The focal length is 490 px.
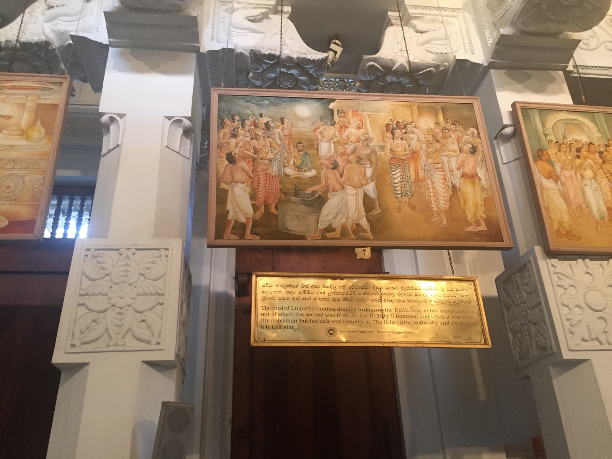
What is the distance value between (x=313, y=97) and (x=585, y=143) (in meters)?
2.66

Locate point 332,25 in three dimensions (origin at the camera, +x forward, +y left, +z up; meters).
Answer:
(6.03, -0.32, 2.49)

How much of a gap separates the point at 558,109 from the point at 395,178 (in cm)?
188

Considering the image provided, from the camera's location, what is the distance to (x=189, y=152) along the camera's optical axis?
464 cm

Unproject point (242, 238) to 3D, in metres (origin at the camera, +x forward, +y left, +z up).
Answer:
(3.99, 0.51, -0.07)

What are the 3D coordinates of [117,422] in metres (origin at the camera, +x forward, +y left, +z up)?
(3.24, 1.24, -1.27)

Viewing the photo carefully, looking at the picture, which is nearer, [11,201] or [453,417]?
[11,201]

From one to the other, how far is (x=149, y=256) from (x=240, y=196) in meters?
0.89

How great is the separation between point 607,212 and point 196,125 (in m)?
3.99

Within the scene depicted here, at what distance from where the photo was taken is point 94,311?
141 inches

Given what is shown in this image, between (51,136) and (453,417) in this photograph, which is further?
(453,417)

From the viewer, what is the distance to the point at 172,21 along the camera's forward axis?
15.8 feet

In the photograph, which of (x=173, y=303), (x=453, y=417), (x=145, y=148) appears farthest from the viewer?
(x=453, y=417)

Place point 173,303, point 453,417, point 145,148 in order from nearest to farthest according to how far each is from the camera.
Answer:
point 173,303 < point 145,148 < point 453,417

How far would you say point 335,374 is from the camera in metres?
5.54

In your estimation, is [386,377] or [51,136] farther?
[386,377]

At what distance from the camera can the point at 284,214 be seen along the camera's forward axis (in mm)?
4152

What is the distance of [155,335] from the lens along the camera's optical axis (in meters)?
3.54

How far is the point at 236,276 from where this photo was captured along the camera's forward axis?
232 inches

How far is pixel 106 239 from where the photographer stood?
388cm

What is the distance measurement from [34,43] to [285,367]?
4.25m

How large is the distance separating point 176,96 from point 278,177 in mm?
1343

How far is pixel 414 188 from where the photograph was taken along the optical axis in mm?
4449
